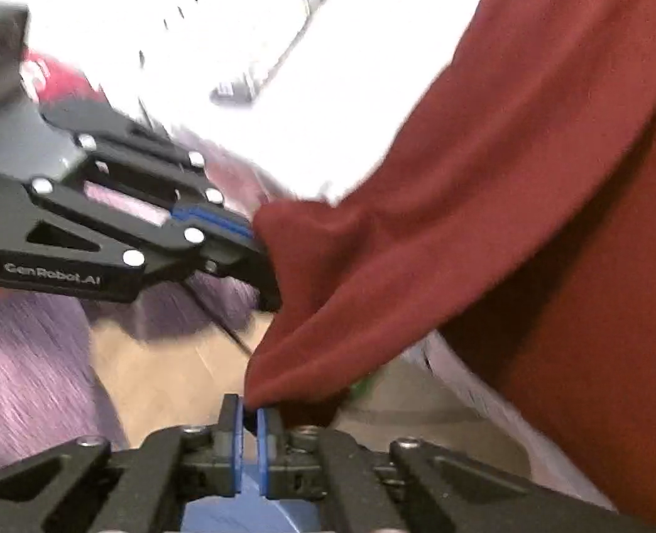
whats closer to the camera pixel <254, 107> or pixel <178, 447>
Pixel <178, 447> is nearer the lens.
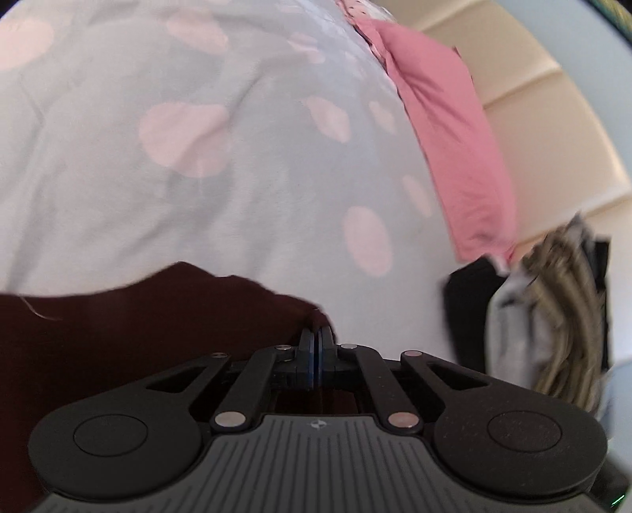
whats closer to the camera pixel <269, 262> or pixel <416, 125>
Pixel <269, 262> is nearer the lens.
